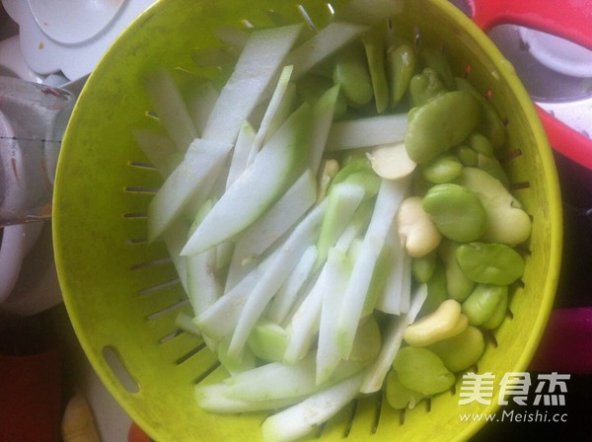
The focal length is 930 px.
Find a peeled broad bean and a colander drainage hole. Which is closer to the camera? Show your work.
Peeled broad bean: pixel (440, 124), depth ≈ 32.0 cm
Colander drainage hole: pixel (119, 369), depth ≈ 36.1 cm
Compare the depths: 32.0 < 36.1
Closer: peeled broad bean
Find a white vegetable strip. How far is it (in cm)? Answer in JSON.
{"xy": [368, 258], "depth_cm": 33.2}
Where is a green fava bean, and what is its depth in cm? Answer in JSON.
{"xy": [377, 67], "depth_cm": 33.9}
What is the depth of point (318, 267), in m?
0.35
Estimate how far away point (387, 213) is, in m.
0.34
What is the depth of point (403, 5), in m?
0.33
